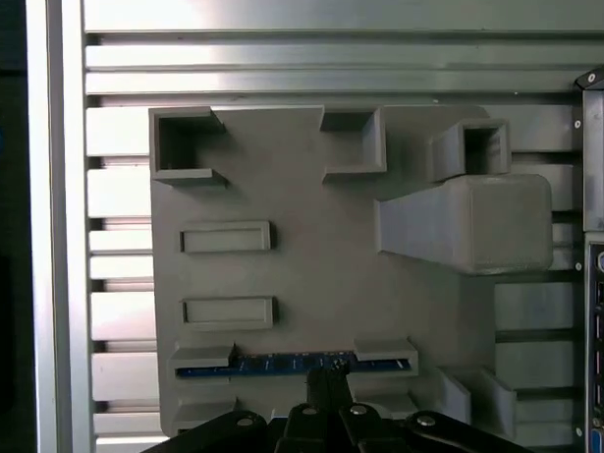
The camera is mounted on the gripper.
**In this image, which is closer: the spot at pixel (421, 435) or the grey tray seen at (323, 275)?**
the spot at pixel (421, 435)

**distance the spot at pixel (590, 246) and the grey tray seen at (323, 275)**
17.0 centimeters

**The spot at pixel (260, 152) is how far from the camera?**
24.5 centimeters

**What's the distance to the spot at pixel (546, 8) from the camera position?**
25.6 centimeters

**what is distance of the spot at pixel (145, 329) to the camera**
25.0 centimeters

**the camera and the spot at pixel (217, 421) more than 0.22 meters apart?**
no

